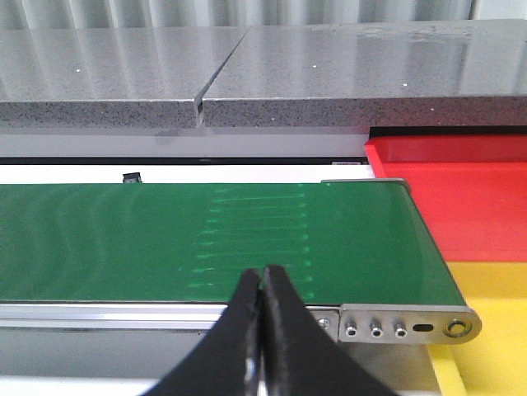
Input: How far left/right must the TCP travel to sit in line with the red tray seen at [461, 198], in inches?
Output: right 8.8
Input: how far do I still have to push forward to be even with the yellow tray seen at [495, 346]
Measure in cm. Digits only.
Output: 13.7
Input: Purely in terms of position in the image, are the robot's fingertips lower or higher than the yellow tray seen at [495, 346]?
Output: higher
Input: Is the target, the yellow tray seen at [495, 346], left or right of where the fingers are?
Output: right
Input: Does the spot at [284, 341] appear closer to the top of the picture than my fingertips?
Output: no
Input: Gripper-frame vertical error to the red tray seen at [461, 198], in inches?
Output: down 4.1
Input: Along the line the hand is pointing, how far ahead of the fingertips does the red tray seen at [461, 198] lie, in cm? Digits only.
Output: 33.7
